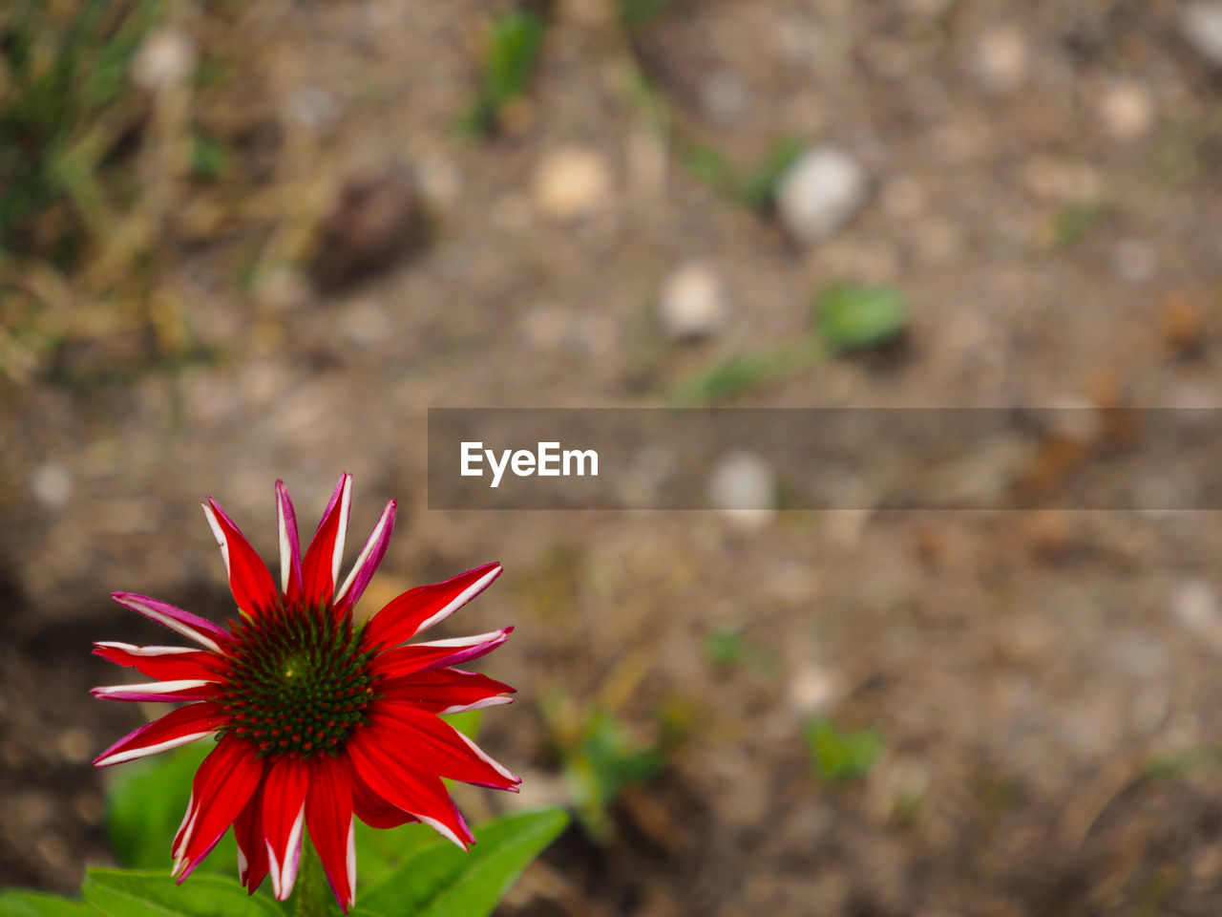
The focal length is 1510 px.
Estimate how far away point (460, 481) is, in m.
0.45
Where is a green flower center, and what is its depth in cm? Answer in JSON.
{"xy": [296, 680], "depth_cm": 29.8}
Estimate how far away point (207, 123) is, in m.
0.47
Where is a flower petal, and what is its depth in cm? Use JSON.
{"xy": [436, 654], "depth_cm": 29.3}
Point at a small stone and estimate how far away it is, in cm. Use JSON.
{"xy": [821, 193], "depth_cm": 47.0}
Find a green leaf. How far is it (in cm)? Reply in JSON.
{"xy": [745, 373], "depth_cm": 45.9}
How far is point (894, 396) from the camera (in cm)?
46.1
